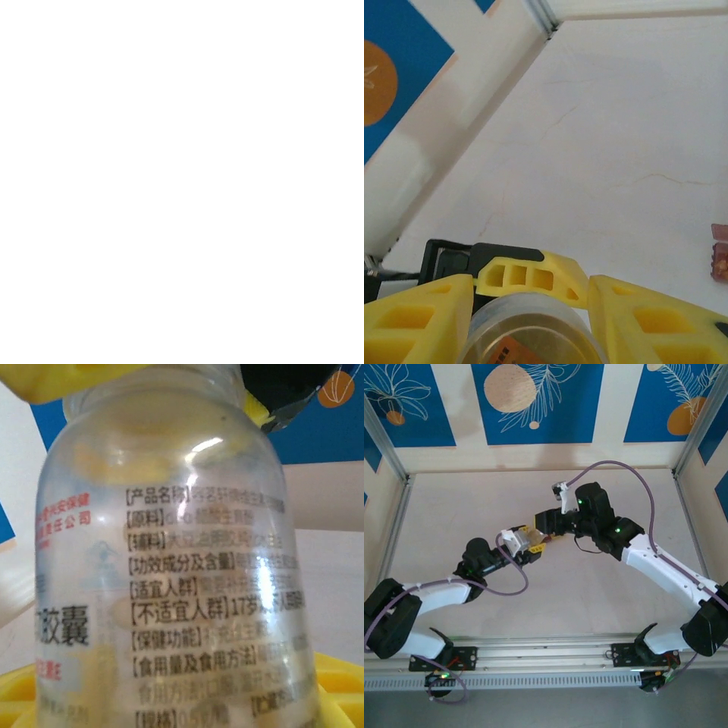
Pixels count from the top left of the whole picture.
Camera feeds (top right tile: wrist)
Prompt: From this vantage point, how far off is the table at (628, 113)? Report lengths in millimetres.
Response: 483mm.

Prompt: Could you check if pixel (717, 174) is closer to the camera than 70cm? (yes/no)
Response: Yes.

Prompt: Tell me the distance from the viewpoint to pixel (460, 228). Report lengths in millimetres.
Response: 549mm.

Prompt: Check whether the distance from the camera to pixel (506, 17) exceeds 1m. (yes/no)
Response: No.

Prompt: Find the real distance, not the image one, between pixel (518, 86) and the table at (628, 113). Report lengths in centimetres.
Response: 30.2cm.

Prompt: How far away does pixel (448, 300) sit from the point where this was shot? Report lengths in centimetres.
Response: 7.1cm.

